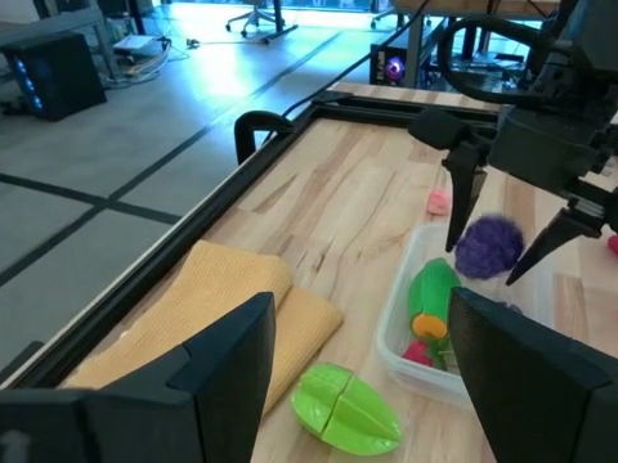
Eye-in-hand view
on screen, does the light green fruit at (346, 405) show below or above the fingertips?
In the picture, the light green fruit at (346, 405) is below the fingertips.
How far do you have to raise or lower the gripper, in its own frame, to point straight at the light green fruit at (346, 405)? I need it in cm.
Move the gripper 14.6 cm down.
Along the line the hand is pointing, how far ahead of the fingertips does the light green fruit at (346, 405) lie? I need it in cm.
12.6 cm more.
